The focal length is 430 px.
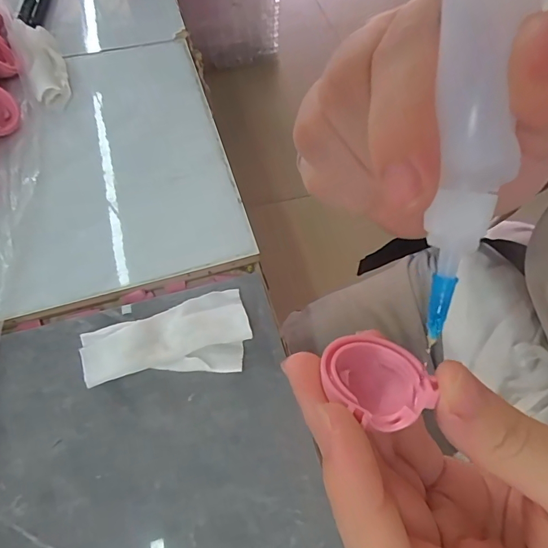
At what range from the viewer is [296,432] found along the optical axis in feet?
0.579

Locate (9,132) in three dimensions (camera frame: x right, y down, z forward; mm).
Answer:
(-153, -82, 244)

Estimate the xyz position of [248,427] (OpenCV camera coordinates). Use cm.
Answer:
(-1.1, 6.2, 17.6)

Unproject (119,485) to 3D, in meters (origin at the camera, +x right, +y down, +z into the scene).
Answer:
(-0.059, 0.081, 0.166)

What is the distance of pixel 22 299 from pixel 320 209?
1201 mm

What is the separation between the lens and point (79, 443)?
6.81 inches

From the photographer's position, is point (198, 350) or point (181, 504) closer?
point (181, 504)

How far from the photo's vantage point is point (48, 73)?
26.0 centimetres

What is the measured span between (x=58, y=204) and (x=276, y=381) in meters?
0.147

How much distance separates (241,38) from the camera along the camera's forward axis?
142.0 centimetres

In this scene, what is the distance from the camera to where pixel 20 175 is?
0.759 ft

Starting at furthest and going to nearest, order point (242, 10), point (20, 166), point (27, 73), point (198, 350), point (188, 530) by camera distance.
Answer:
point (242, 10) → point (27, 73) → point (20, 166) → point (198, 350) → point (188, 530)

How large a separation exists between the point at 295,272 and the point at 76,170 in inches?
46.47

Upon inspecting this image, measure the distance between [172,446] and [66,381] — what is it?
5.4cm

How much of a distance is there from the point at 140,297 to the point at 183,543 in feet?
0.348

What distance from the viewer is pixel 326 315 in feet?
1.357

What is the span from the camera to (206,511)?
16.3 centimetres

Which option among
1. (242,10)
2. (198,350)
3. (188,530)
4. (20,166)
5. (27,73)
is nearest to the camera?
(188,530)

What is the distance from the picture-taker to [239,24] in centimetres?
138.4

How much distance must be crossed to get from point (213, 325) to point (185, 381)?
26 millimetres

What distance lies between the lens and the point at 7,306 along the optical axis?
0.197 metres

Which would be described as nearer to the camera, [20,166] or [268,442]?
[268,442]

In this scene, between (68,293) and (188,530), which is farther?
(68,293)
